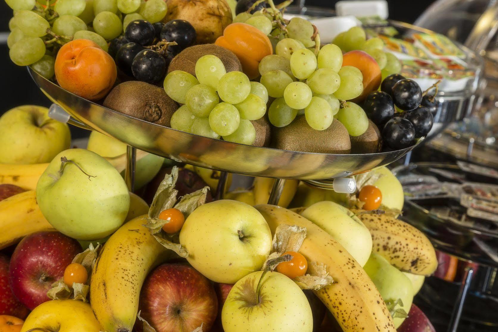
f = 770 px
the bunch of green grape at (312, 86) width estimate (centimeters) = 9.7
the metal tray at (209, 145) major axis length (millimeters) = 289
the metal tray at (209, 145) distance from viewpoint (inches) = 22.3
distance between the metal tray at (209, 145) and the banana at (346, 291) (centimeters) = 17.5
